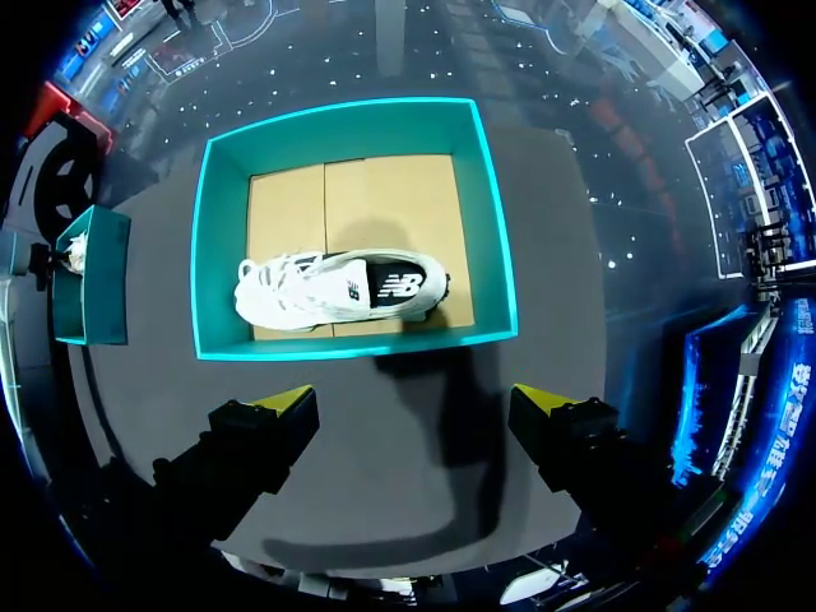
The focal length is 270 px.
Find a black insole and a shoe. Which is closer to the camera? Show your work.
Black insole: pixel (395, 283), depth ≈ 35.2 cm
Shoe: pixel (301, 292), depth ≈ 29.9 cm
Compare the depths: 29.9 < 35.2
Closer: shoe
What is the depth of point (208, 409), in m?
0.364
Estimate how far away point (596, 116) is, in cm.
46.2
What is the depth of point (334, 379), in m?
0.386
